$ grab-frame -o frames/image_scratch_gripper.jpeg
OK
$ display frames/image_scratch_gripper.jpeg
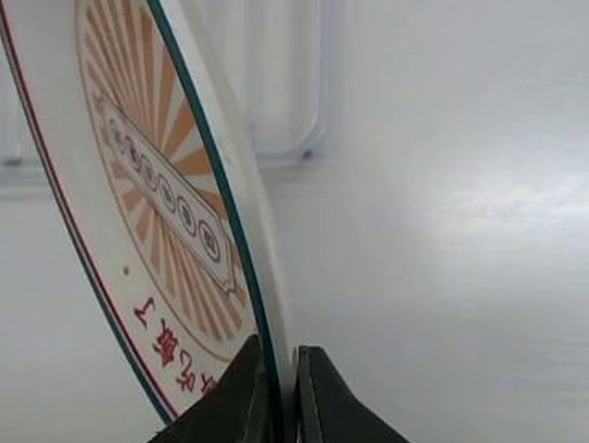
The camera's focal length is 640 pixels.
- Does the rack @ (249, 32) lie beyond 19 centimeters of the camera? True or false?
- true
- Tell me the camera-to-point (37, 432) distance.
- about 46.6 centimeters
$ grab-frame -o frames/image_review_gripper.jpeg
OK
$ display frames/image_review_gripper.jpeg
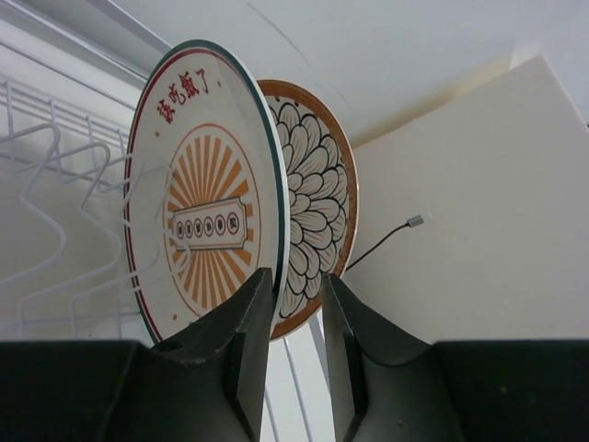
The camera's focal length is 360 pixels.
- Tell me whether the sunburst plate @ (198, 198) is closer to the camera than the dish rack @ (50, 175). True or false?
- true
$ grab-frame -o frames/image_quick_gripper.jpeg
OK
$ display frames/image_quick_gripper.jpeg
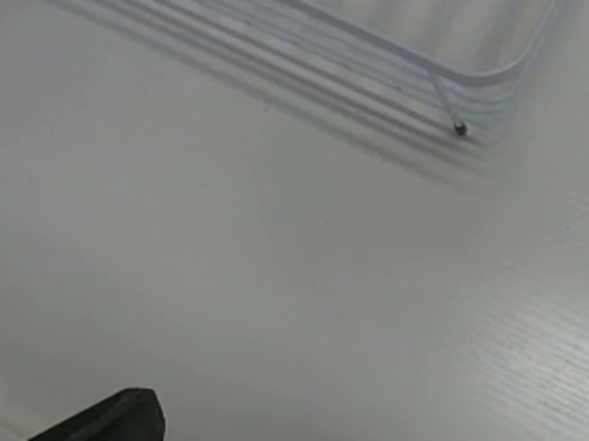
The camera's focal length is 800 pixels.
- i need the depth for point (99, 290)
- about 43.0 centimeters
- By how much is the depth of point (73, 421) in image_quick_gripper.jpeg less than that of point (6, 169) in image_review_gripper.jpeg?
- 12.2 centimeters
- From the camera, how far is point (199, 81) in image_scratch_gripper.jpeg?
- about 11.0 centimeters
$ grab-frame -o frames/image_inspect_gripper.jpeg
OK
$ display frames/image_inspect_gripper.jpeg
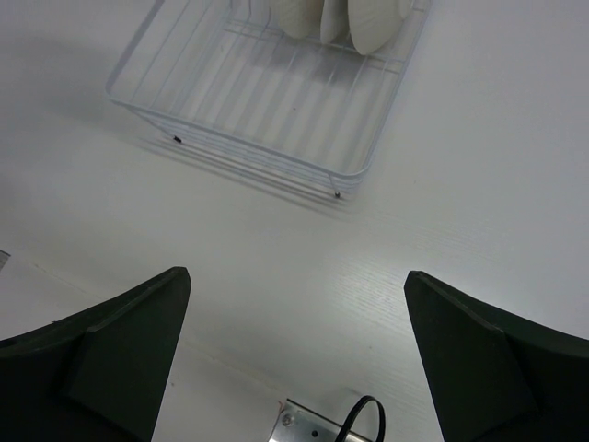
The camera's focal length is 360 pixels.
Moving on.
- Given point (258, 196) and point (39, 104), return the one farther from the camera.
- point (39, 104)
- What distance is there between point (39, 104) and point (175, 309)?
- about 58.2 centimeters
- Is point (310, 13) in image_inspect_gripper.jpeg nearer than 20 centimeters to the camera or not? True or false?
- false
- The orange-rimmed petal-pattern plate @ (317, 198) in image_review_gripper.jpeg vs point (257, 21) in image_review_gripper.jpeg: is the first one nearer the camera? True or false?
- true
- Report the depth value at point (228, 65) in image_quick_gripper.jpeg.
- about 45.1 centimeters
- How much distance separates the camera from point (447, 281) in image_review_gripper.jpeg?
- about 80.8 centimeters
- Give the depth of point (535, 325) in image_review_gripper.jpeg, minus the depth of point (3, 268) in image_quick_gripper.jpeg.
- 27.4 centimeters
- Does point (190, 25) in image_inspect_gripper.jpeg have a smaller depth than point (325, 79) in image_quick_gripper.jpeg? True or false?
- false
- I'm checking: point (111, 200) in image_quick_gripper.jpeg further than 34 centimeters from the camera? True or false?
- true
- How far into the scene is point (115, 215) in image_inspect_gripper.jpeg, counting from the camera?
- about 47.3 centimeters
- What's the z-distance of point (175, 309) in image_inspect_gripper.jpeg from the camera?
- about 13.5 centimeters
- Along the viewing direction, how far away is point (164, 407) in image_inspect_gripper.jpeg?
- about 39.2 centimeters
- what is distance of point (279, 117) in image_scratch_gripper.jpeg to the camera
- about 43.7 centimeters
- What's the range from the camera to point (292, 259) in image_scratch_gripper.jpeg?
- about 42.6 centimeters
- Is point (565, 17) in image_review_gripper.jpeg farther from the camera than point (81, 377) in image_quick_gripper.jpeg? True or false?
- true
